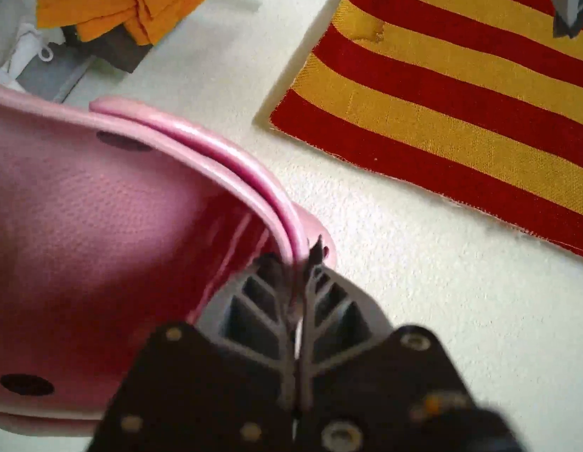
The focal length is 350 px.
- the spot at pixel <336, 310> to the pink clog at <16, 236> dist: 0.116 meters
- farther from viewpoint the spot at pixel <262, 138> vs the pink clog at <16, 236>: the spot at pixel <262, 138>
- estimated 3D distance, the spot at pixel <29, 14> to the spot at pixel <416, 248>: 0.403 meters
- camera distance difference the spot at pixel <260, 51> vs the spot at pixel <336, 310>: 0.284 meters
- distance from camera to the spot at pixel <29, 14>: 0.240 meters
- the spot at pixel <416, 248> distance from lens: 0.311 meters
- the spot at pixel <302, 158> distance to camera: 0.343 meters
